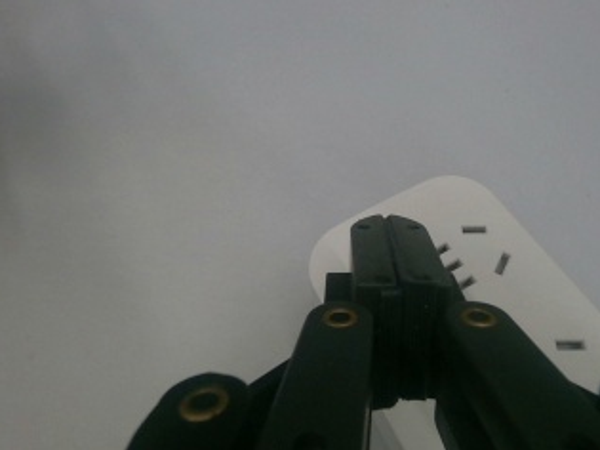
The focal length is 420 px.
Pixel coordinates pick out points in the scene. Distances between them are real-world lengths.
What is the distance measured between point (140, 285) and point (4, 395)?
5.5cm

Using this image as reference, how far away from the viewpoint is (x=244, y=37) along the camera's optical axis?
243mm

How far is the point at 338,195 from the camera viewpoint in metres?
0.179

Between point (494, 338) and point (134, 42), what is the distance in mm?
258

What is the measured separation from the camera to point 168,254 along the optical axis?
0.174 metres

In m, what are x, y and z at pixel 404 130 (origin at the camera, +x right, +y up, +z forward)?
(0.050, 0.045, 0.193)

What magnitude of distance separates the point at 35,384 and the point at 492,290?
15.6 centimetres

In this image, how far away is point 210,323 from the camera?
15.6 cm

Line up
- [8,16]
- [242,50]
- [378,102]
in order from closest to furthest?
[378,102], [242,50], [8,16]

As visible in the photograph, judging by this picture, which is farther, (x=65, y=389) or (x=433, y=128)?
(x=433, y=128)

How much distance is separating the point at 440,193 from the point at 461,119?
0.077 m

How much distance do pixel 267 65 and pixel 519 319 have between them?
0.593 feet

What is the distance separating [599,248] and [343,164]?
0.110m

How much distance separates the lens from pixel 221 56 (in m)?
0.236

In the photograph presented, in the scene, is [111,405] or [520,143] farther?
[520,143]

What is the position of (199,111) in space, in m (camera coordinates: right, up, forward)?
(-0.050, 0.057, 0.215)

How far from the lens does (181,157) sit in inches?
7.87

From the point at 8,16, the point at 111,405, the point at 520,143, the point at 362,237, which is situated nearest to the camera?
the point at 362,237

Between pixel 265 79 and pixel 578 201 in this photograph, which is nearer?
pixel 578 201

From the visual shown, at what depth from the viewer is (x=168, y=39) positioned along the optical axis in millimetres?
249

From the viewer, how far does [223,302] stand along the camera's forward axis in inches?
6.29

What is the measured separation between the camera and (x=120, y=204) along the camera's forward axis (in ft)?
0.621

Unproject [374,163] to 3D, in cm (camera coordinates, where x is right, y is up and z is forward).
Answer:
(3.4, 2.8, 18.5)
